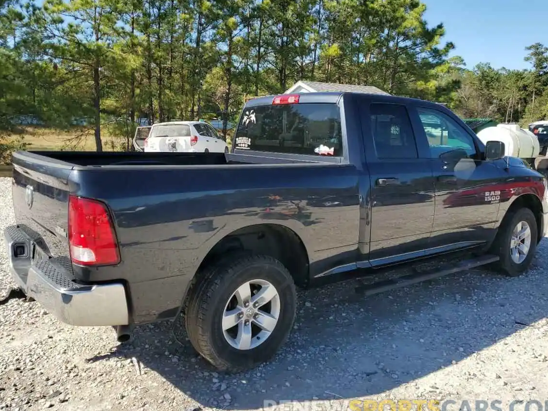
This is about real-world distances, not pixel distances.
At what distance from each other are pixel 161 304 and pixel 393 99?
262cm

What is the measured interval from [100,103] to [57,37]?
2.69 m

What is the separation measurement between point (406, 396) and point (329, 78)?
24.0 m

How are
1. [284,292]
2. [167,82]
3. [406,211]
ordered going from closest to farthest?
[284,292], [406,211], [167,82]

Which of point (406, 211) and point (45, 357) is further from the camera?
point (406, 211)

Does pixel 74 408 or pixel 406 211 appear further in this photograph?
pixel 406 211

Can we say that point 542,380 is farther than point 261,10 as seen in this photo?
No

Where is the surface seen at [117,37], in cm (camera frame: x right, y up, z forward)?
(-610, 653, 1695)

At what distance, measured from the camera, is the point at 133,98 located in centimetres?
1776

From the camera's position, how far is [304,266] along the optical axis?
10.9 feet

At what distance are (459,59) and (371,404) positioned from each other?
1179 inches

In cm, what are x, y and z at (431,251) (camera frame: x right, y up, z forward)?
(147, -43, 410)

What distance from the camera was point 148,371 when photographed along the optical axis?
9.95ft

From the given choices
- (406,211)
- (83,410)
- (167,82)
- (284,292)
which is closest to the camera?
(83,410)

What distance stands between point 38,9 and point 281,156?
43.9 ft

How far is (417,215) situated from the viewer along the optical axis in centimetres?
383

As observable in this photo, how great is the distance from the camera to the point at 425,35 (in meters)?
26.2

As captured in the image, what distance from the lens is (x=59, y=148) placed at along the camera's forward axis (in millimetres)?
15958

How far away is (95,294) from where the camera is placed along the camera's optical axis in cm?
237

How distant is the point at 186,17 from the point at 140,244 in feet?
62.9

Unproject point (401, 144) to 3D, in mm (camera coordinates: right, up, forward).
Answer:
(1113, 535, 3828)

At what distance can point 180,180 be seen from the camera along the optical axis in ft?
8.44

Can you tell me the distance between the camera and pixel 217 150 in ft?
56.7
